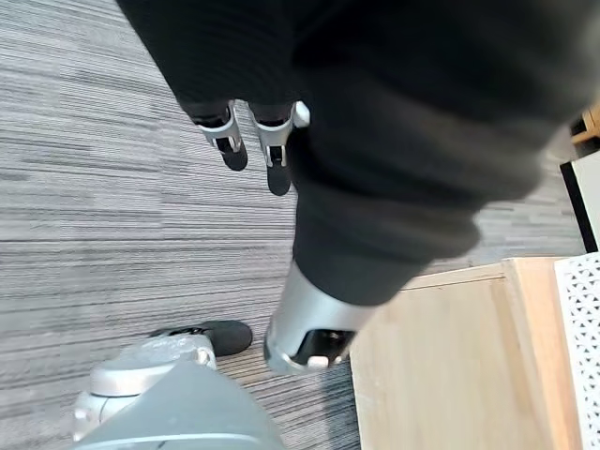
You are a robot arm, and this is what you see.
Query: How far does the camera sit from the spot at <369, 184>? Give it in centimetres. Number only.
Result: 5.6
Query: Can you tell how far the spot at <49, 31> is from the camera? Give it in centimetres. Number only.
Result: 53.4
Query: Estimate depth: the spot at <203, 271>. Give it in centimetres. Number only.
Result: 55.5
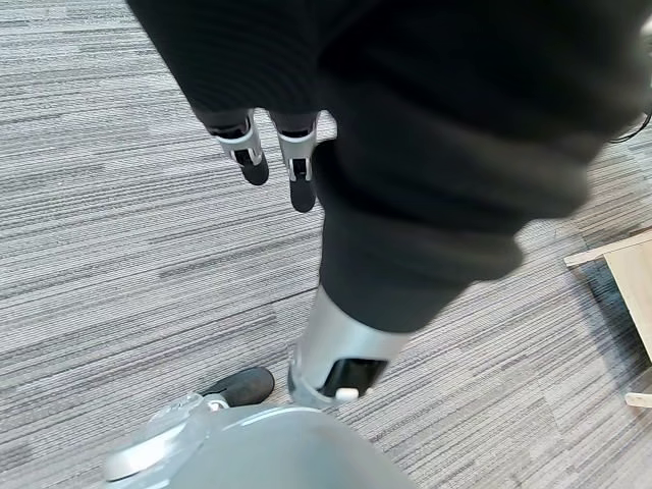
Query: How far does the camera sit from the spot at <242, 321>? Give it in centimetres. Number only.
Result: 56.6
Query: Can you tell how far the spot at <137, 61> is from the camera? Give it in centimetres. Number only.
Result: 61.9
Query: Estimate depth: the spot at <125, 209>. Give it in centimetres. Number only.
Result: 56.0
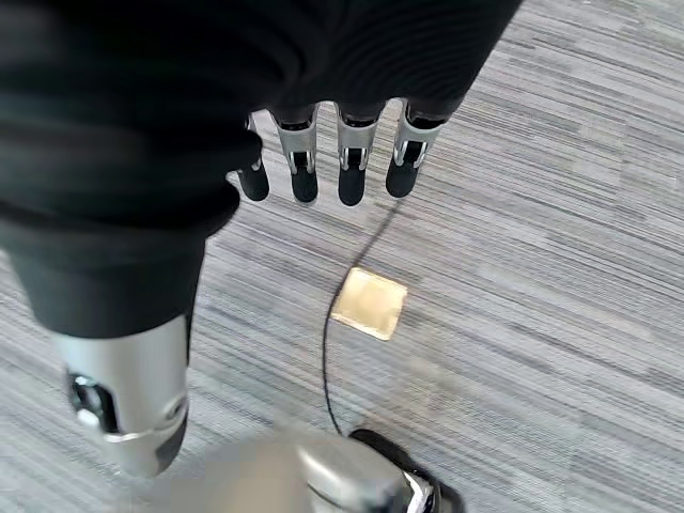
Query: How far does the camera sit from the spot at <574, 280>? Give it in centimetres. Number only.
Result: 60.8
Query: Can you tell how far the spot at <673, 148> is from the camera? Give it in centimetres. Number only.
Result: 70.0
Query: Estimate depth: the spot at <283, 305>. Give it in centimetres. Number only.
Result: 58.8
